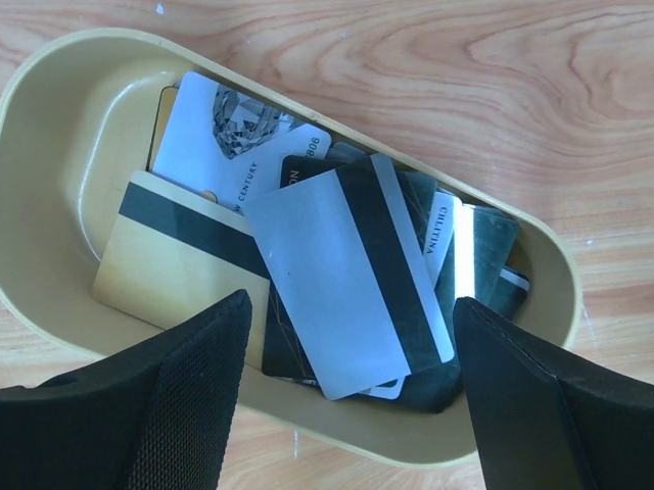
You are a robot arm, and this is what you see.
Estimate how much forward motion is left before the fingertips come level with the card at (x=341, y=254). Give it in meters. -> Roughly 0.019m ahead of the tips.
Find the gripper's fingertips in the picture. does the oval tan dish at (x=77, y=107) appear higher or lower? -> In the picture, the oval tan dish at (x=77, y=107) appears higher than the gripper's fingertips.
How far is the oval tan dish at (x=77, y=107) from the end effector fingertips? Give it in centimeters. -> It's 12.1cm.
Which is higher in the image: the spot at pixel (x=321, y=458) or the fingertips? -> In the image, the fingertips appear higher than the spot at pixel (x=321, y=458).
